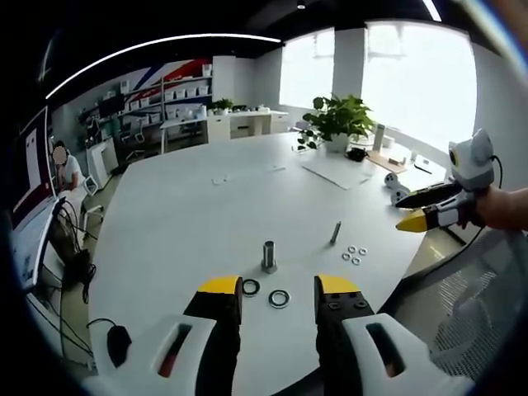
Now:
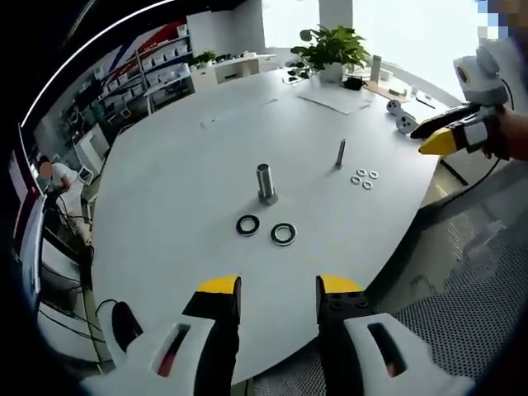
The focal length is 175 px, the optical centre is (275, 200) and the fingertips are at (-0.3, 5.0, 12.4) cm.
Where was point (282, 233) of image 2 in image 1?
[278, 298]
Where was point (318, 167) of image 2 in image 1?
[314, 243]
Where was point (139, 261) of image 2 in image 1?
[142, 295]
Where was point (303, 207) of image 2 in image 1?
[298, 277]
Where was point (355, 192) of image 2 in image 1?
[345, 267]
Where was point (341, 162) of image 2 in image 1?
[335, 239]
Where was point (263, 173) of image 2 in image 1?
[268, 249]
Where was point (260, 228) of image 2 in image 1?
[260, 291]
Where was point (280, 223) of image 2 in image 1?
[277, 289]
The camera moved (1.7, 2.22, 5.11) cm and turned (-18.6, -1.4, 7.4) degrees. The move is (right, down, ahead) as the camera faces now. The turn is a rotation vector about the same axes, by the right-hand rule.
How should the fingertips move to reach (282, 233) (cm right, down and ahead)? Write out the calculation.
In image 1: (278, 298)
Lens distortion: too large to triangulate
Depth by eye ≈ 24.9 cm
Right of the camera = (x − centre x) × depth ÷ focal length = (282 − 275) × 24.9 ÷ 175 = 1.0 cm
Down from the camera = (y − centre y) × depth ÷ focal length = (233 − 200) × 24.9 ÷ 175 = 4.7 cm
Offset = (right, down, depth) − fingertips = (1.0, 4.7, 24.9) − (-0.3, 5.0, 12.4) = (1.3, -0.3, 12.5) cm
Between the fingers? no
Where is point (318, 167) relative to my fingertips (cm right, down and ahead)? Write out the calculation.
In image 1: (314, 243)
Lens distortion: too large to triangulate
Depth by eye ≈ 33.0 cm
Right of the camera ≈ 8.2 cm
Down from the camera ≈ -6.4 cm
Offset = (right, down, depth) − fingertips = (8.2, -6.4, 33.0) − (-0.3, 5.0, 12.4) = (8.5, -11.4, 20.6) cm
Between the fingers? no
